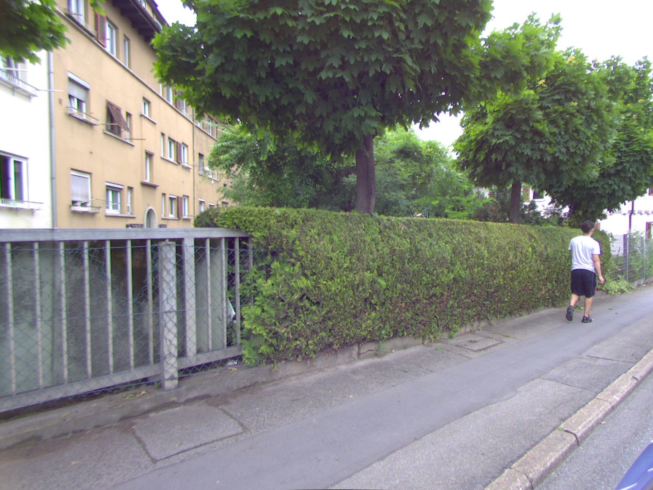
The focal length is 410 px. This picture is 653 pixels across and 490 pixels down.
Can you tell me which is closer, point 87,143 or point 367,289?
point 367,289

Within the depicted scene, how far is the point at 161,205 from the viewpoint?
21.0 metres

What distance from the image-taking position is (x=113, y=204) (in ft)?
53.7

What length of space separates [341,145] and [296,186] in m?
8.19

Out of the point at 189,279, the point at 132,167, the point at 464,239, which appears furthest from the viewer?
the point at 132,167

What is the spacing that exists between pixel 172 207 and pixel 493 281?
19.9m

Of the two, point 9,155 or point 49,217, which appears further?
point 49,217

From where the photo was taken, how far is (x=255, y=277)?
371 cm

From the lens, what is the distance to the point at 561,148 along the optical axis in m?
6.73

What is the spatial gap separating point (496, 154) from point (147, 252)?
19.3 feet

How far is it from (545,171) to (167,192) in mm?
18624

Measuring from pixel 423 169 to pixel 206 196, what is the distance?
63.2 feet

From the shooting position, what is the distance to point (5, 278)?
2658 mm

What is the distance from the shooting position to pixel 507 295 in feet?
21.4

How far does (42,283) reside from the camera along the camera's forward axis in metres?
2.72

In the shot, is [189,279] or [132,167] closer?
[189,279]

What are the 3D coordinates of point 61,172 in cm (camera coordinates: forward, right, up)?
(1257, -806, 213)

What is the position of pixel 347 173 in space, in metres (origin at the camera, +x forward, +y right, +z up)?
(13.44, 0.70, 2.30)

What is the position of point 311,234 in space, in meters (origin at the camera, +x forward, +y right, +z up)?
(3.91, -0.14, 0.10)

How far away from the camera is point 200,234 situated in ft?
11.1

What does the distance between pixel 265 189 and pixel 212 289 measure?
995 cm

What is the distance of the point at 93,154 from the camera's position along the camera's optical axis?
47.2 ft

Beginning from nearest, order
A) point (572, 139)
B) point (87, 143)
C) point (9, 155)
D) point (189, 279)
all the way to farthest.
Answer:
point (189, 279), point (572, 139), point (9, 155), point (87, 143)
